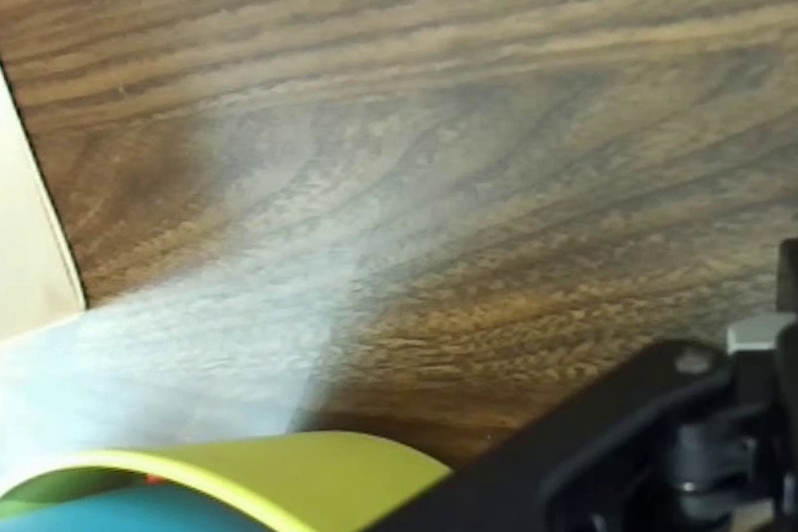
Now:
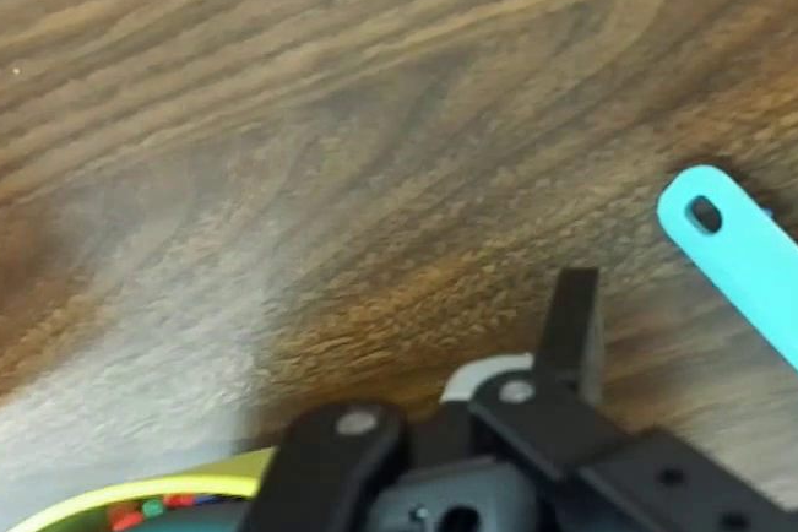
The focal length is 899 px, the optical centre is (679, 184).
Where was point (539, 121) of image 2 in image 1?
[667, 170]
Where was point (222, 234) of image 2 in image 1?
[326, 201]
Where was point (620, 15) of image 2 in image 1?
[786, 73]
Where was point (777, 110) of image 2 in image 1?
out of view
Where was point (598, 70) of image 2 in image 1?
[746, 130]
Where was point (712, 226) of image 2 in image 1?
out of view
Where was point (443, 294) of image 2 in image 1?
[525, 326]
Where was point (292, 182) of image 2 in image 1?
[402, 166]
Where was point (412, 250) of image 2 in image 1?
[504, 271]
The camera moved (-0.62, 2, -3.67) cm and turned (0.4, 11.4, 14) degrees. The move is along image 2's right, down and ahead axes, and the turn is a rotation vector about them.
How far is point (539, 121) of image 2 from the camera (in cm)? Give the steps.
Same point in image 1: (667, 170)
Lens distortion: small
Without the rotation = (667, 170) rotated by (-0.4, -11.4, -14) degrees = (485, 202)
Parallax in y = 202 − 121 = 81 px
Pixels from centre = 202 − 184 = 18 px
Depth = (focal length × move down − pixels from centre × move ahead) ÷ parallax = (899 × 2 − 18 × (-3.67)) ÷ 81 = (1798 − (-66.06)) ÷ 81 = 1864.06 ÷ 81 = 23.0 cm
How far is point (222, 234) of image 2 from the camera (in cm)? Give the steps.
Same point in image 1: (326, 201)
Lens distortion: small
Without the rotation = (326, 201) rotated by (-0.4, -11.4, -14) degrees = (118, 327)
Parallax in x = 118 − 222 = -104 px
Pixels from centre = 118 − 679 = -561 px
Depth = (focal length × move right − pixels from centre × move ahead) ÷ parallax = (899 × (-0.62) − (-561) × (-3.67)) ÷ (-104) = (-557.38 − 2058.87) ÷ (-104) = -2616.25 ÷ (-104) = 25.2 cm
